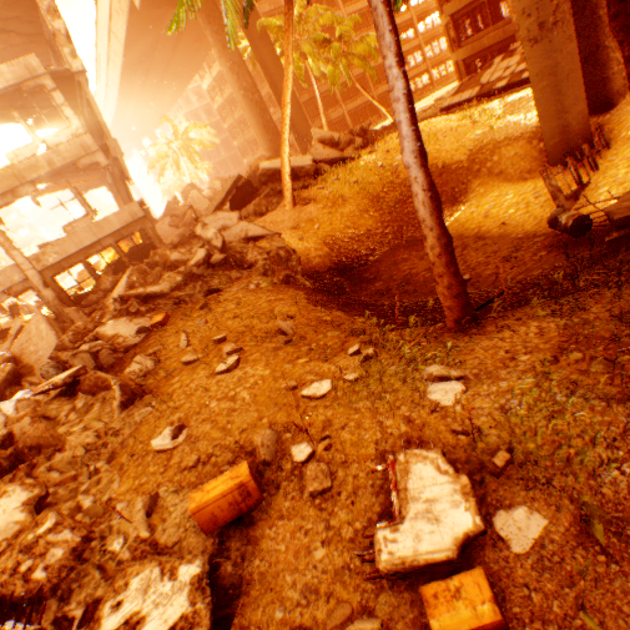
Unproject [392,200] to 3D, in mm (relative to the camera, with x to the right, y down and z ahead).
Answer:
(3503, -5114, 17701)

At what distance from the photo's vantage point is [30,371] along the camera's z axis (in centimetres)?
1515

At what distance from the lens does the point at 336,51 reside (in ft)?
89.5

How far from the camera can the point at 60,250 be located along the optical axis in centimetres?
1729

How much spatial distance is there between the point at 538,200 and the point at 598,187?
182cm

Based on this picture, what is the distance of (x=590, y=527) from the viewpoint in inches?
117

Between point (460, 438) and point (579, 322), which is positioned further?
point (579, 322)

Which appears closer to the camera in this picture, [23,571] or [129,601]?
[129,601]

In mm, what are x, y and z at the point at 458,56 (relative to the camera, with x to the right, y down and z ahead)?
(10959, -19567, 29913)

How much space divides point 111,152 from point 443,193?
1459 centimetres

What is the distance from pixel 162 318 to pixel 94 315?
5.94m

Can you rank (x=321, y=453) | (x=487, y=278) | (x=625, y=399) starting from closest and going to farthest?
(x=625, y=399)
(x=321, y=453)
(x=487, y=278)

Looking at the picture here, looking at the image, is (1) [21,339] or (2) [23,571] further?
(1) [21,339]

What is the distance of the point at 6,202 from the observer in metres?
16.4

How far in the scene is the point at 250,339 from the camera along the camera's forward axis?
8.62 meters

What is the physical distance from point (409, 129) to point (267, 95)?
51119mm

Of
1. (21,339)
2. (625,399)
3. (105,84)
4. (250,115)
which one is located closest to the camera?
(625,399)

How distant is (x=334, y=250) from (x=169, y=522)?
38.6 feet

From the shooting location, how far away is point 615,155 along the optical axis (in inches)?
520

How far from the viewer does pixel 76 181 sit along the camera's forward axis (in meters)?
23.8

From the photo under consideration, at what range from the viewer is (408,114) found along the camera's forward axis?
6179 millimetres

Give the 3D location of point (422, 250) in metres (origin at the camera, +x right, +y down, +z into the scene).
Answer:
(3.91, -2.34, 14.24)

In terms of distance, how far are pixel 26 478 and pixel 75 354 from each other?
191 inches
